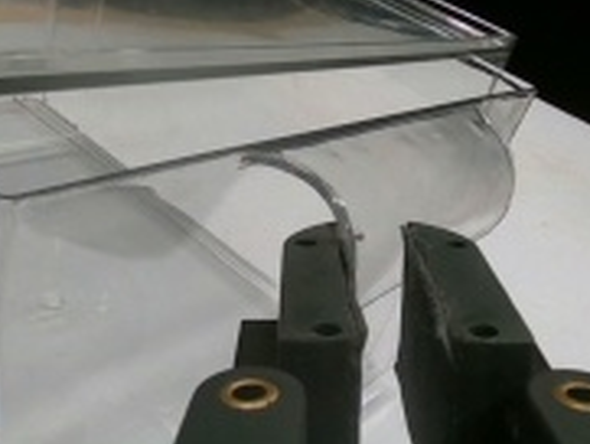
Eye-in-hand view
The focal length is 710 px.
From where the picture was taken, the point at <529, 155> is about 47.2 cm away.
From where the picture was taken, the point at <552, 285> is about 32.1 cm away.
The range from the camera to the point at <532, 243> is 35.4 cm.
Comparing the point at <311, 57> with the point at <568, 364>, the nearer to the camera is the point at <311, 57>.
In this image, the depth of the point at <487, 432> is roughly 7.7 cm.
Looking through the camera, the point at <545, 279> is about 32.5 cm away.
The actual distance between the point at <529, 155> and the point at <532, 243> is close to 13.6 cm.
